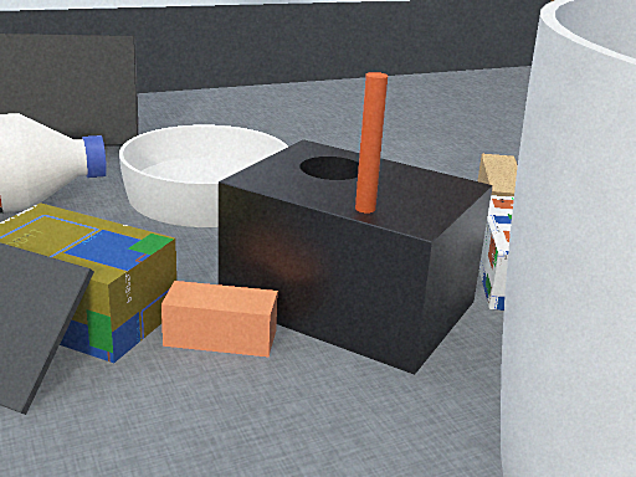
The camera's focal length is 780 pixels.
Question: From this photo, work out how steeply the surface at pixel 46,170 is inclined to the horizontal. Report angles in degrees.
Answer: 86°.

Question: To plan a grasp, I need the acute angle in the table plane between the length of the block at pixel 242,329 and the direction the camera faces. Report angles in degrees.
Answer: 85°.

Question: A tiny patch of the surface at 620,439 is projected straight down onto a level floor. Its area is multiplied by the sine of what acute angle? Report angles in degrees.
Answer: 6°.

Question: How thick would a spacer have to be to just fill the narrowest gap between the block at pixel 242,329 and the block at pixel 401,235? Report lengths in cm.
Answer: 0.6 cm.

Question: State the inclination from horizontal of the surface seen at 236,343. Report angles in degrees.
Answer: 90°.

